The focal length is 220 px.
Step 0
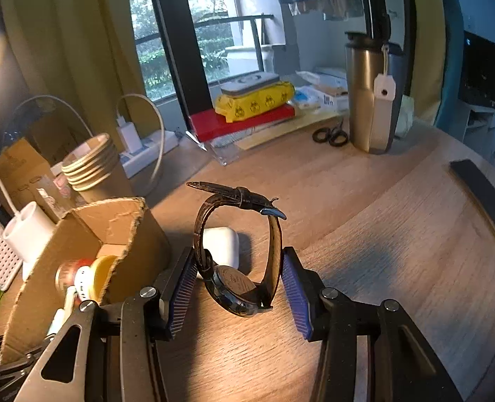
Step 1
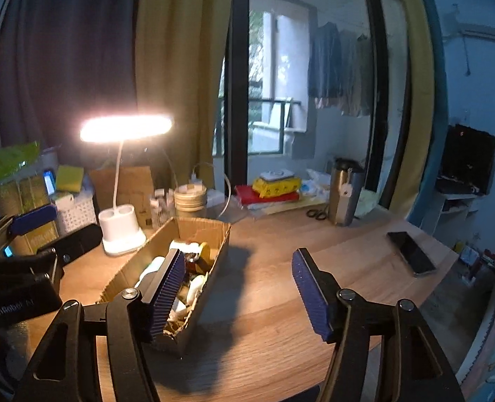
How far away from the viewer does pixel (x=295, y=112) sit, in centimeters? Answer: 238.7 centimetres.
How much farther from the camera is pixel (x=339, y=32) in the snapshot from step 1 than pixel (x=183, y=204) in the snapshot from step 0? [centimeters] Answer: 90.6 centimetres.
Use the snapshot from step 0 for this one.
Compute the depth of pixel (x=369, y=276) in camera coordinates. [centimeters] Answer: 16.0 centimetres.
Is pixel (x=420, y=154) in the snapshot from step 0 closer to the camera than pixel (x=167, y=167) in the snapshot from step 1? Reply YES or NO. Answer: YES.
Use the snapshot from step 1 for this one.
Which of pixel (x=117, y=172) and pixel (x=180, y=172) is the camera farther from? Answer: Pixel (x=180, y=172).
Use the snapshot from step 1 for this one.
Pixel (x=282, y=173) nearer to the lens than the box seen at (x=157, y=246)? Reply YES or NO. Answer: NO.
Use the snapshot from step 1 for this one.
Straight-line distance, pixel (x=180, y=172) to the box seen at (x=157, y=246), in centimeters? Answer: 28.6 centimetres.
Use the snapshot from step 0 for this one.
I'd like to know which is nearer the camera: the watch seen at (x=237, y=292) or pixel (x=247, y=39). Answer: The watch seen at (x=237, y=292).
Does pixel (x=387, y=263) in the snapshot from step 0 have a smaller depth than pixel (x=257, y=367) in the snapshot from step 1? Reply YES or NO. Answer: YES.
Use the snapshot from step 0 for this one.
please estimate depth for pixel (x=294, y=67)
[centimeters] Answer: 187.0 centimetres.
